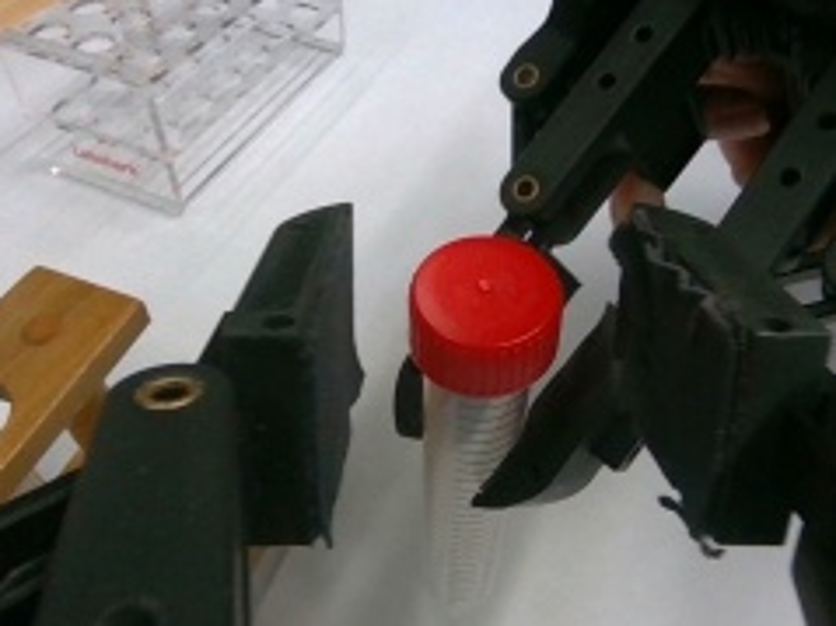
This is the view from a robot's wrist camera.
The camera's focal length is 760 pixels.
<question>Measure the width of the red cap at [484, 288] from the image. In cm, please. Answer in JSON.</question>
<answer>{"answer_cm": 1.9}</answer>
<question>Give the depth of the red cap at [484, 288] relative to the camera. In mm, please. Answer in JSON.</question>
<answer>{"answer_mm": 102}</answer>
